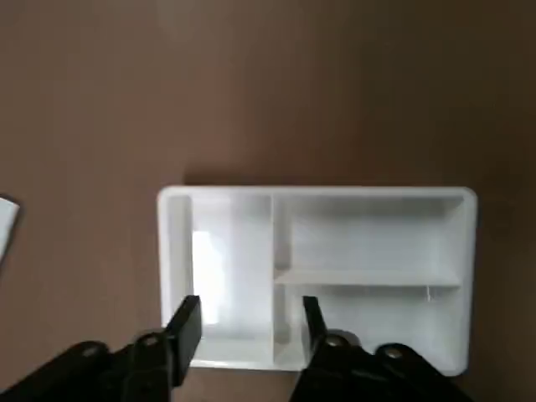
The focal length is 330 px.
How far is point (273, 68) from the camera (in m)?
0.262
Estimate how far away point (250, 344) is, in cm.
27.3
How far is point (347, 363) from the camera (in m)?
0.095
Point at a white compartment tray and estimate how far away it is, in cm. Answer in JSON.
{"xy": [368, 243], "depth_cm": 26.5}
